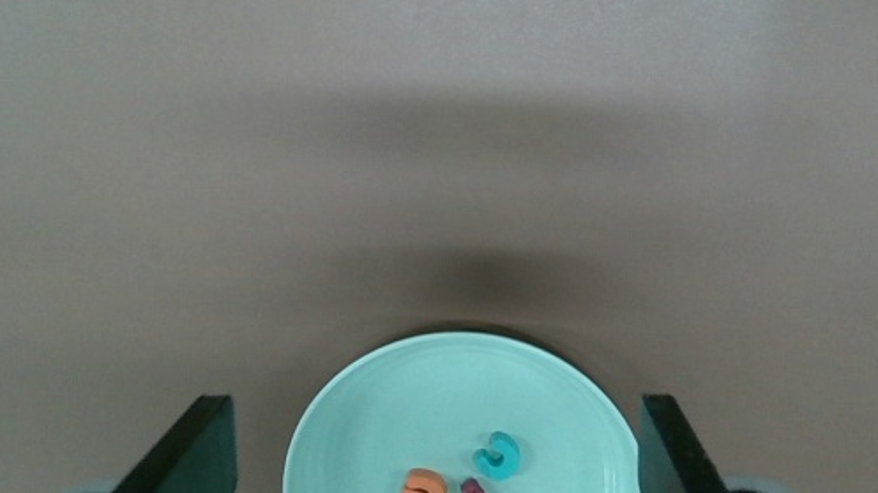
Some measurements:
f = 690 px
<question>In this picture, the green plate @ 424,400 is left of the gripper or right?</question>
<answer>Left.</answer>
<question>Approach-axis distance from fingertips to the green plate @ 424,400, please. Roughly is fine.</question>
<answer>~0.20 meters.</answer>
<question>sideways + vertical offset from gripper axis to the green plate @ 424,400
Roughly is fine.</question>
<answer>Left by 0.02 meters / down by 0.09 meters.</answer>
